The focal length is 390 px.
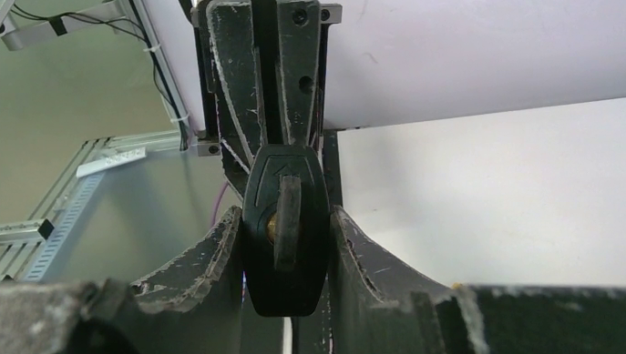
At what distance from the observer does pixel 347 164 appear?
72.2 cm

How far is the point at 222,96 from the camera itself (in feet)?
0.661

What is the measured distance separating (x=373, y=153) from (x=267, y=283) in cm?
63.0

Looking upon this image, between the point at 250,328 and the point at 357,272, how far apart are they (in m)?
0.451

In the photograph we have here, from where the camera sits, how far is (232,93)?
0.184 metres

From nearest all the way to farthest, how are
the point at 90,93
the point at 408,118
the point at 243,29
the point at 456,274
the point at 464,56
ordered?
the point at 243,29 < the point at 456,274 < the point at 464,56 < the point at 408,118 < the point at 90,93

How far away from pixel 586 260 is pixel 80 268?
0.723 meters

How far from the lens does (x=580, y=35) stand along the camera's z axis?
2.478 ft

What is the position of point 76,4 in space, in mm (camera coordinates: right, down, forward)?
(-436, -320, 684)

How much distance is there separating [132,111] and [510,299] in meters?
1.231

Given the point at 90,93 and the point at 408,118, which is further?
the point at 90,93

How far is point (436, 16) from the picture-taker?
0.728 m

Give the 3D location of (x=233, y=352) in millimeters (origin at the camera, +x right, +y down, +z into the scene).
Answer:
(-23, 50, 111)

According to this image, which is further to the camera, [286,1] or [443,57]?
[443,57]

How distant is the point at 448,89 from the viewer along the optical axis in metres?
0.827

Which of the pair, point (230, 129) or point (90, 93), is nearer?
point (230, 129)

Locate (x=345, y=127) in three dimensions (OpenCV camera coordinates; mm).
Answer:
(72, -111, 886)

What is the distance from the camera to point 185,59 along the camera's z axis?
2.464 ft

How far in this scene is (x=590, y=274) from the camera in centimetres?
49.7

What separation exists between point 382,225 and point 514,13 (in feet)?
1.552

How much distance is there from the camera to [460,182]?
0.646m

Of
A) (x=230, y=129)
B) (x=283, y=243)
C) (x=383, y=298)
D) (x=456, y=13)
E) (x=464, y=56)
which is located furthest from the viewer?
(x=464, y=56)

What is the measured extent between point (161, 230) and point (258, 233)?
58.7cm
